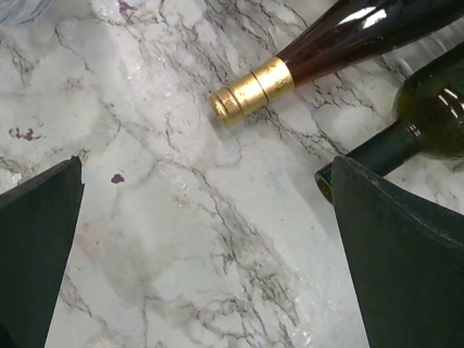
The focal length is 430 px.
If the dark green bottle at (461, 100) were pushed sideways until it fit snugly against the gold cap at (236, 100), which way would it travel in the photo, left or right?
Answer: left
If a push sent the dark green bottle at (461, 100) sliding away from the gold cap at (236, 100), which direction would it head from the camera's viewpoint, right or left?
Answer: right
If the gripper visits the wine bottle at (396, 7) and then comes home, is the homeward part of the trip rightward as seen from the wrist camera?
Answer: no
